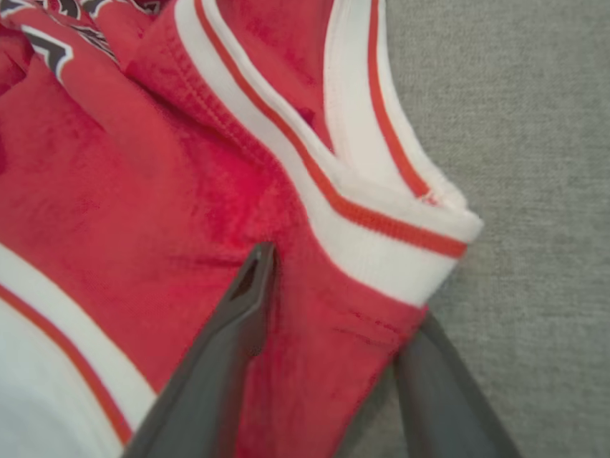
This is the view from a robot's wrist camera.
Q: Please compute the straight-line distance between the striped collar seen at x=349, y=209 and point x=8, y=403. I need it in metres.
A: around 0.116 m
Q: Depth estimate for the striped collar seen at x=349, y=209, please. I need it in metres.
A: around 0.084 m
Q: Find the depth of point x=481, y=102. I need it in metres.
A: around 0.112 m
